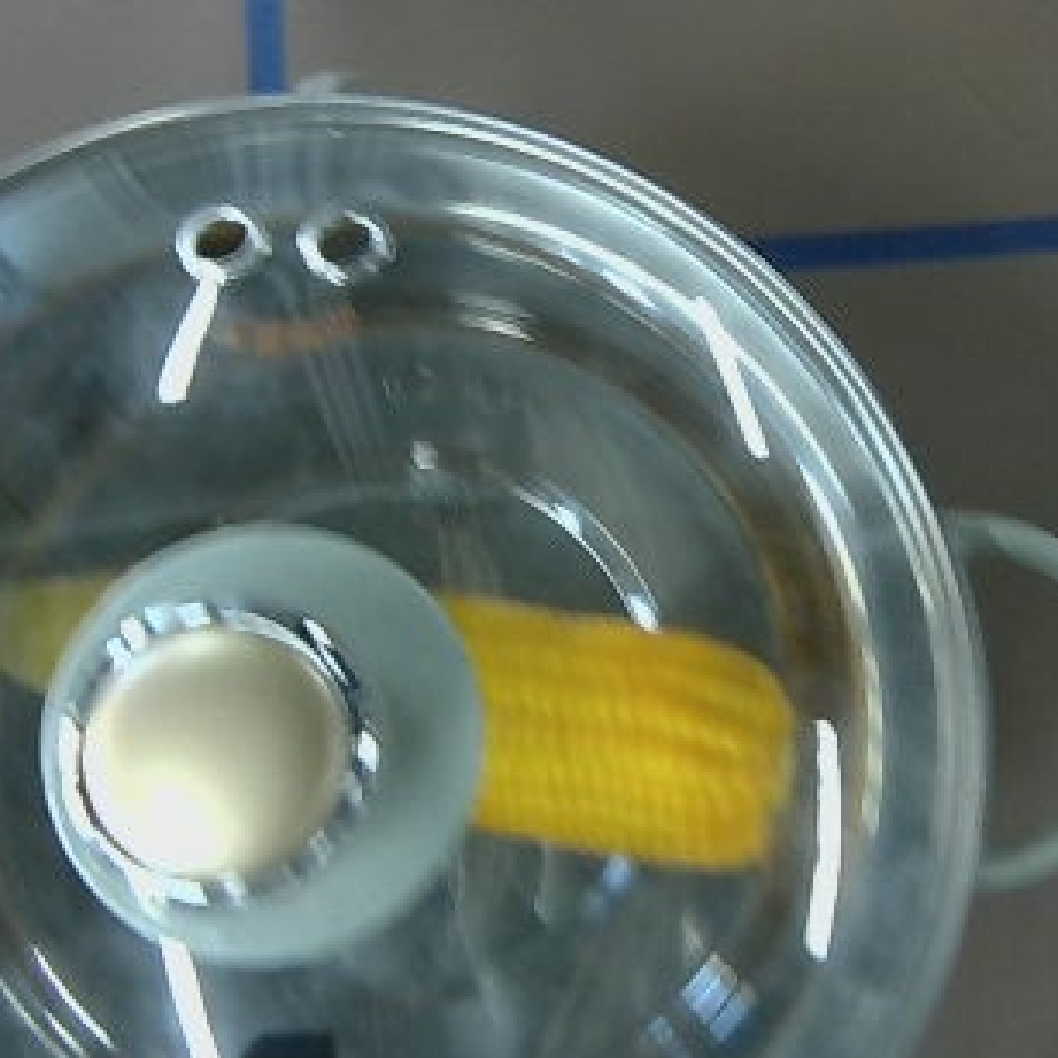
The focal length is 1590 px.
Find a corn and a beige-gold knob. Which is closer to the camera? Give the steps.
Corn: pixel (635, 742), depth ≈ 32.0 cm
Beige-gold knob: pixel (215, 742), depth ≈ 22.0 cm
Depths: 22.0 < 32.0
Answer: beige-gold knob
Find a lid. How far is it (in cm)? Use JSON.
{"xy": [315, 570], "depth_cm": 24.4}
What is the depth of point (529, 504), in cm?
37.1
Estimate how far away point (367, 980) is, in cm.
36.1
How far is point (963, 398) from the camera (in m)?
0.424
